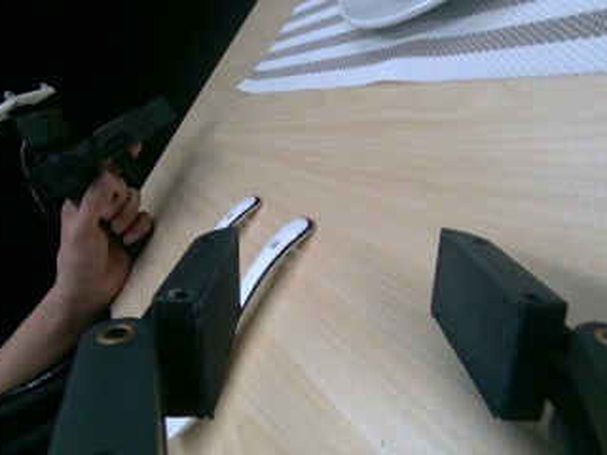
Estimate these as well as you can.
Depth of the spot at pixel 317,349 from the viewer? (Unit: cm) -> ~16.5 cm
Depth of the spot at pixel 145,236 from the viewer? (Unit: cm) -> ~41.1 cm
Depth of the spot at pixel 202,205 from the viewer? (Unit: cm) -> ~34.2 cm
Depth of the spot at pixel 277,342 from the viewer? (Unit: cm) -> ~18.5 cm
